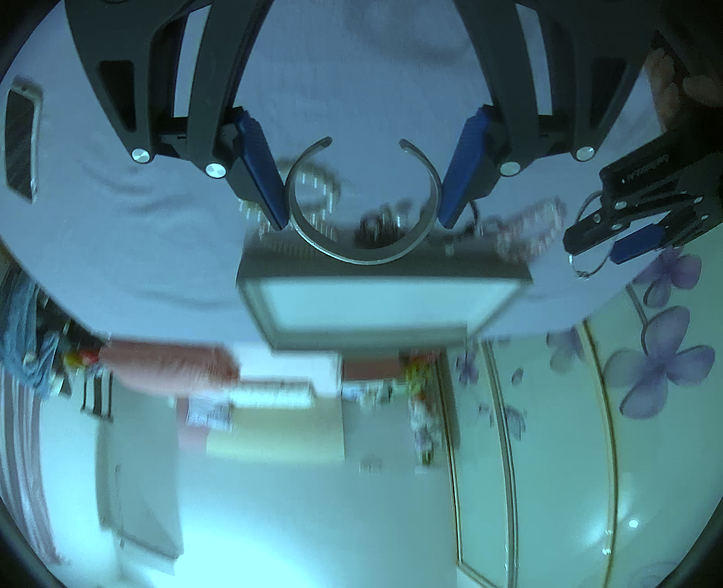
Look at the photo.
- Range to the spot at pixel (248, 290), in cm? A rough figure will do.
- approx. 29 cm
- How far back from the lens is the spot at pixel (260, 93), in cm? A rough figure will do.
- approx. 13 cm
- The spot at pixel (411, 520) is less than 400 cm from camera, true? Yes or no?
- yes
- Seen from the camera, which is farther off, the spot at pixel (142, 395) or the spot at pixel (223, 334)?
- the spot at pixel (142, 395)
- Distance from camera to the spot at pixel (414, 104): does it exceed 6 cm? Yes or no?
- yes
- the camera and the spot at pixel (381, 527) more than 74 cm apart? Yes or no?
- yes
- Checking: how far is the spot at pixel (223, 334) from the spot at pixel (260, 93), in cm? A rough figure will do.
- approx. 38 cm
